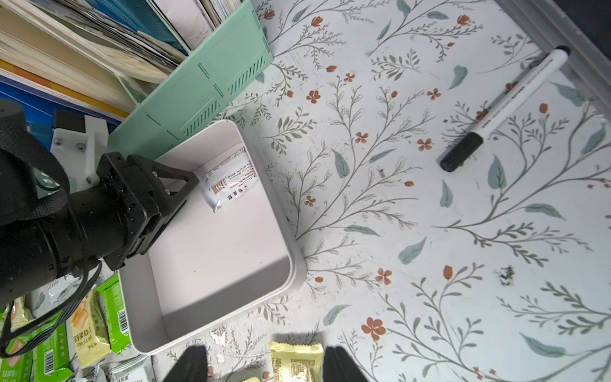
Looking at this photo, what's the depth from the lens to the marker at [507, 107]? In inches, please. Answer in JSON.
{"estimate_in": 11.4}
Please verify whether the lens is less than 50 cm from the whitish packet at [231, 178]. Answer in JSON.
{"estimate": true}
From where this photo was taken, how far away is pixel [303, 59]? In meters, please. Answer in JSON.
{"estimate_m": 0.377}
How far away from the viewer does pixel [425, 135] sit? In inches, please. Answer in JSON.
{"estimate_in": 12.3}
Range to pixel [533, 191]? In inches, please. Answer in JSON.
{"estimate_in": 11.0}
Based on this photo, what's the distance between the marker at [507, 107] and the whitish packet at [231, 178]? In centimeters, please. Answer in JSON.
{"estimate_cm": 28.5}
